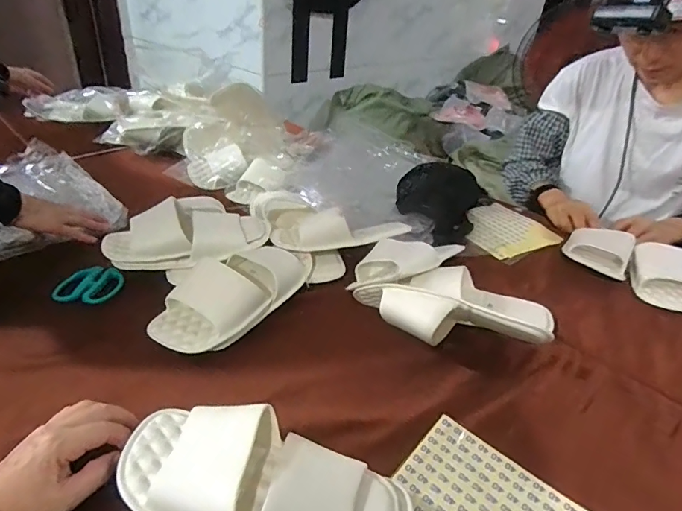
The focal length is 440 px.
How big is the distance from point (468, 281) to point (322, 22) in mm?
1795

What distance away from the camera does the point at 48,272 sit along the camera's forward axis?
2.405ft

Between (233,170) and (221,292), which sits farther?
(233,170)

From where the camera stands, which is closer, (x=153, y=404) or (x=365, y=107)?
(x=153, y=404)

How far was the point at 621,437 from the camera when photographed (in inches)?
19.09

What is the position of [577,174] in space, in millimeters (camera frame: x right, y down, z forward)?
(547, -188, 1036)

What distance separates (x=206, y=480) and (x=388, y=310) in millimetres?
271

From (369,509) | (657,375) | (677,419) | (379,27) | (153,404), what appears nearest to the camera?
(369,509)

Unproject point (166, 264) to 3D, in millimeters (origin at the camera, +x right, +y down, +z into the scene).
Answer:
(-258, 14, 641)

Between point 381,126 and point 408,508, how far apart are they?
1.98 m

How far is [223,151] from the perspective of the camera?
37.66 inches

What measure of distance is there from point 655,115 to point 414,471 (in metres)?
0.89

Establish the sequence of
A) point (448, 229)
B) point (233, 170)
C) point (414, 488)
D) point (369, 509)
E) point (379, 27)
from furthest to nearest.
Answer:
1. point (379, 27)
2. point (233, 170)
3. point (448, 229)
4. point (414, 488)
5. point (369, 509)

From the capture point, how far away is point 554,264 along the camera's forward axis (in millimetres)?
770

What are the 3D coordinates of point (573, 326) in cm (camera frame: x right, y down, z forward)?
(33.1, 10.1, 63.7)

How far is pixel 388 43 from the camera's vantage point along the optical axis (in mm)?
2472

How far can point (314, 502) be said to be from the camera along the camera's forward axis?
1.127 ft

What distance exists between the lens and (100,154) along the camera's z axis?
1034 millimetres

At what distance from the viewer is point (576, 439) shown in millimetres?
480

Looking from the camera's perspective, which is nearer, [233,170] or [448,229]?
[448,229]

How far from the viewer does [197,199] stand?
0.81 metres

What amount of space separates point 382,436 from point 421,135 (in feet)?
7.62

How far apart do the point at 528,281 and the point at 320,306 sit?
356 mm
